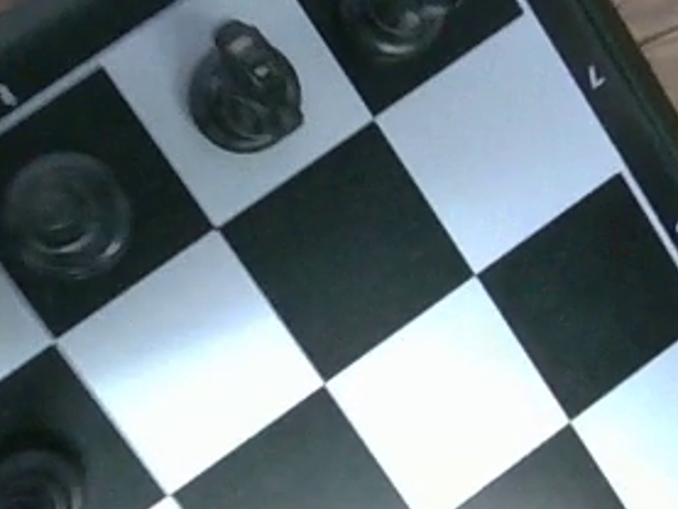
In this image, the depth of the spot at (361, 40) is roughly 154 millimetres.
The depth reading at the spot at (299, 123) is 151 millimetres.
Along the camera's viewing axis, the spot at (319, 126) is 158 millimetres out.
